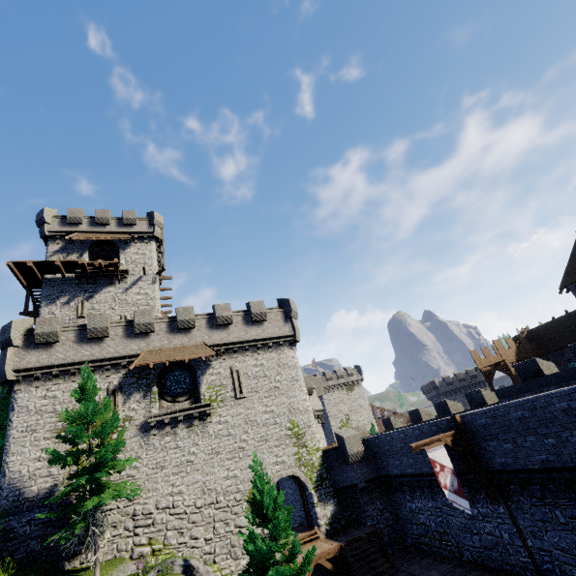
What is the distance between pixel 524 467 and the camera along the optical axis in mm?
13053

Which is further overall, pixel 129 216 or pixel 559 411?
pixel 129 216

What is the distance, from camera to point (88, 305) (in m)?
28.7

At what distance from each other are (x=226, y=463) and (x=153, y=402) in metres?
6.49

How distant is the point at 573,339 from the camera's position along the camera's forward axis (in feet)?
104

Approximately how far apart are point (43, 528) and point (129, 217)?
27.5 metres

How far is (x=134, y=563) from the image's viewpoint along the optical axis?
16.2 metres

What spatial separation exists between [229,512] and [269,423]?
597 centimetres

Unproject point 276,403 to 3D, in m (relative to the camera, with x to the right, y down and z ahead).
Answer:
(-0.93, 9.05, 23.88)

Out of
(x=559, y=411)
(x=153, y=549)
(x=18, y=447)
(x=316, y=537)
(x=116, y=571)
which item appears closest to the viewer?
(x=559, y=411)

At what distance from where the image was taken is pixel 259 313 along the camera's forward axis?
87.3 ft

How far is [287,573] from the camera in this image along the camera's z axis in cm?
1197

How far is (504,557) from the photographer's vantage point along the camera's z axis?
14478mm

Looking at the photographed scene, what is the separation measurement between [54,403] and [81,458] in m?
3.96

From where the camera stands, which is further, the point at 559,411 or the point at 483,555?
the point at 483,555

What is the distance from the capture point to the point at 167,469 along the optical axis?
1953 cm

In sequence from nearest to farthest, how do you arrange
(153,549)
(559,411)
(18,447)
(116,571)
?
1. (559,411)
2. (116,571)
3. (153,549)
4. (18,447)

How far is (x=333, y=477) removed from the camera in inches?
878

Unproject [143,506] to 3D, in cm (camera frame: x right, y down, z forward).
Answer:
(-853, 1296, 1789)

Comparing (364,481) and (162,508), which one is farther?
(364,481)

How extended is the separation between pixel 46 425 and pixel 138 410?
514 centimetres

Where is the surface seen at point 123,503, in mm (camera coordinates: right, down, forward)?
(-9636, 12668, 17719)

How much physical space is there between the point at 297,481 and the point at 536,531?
14021mm
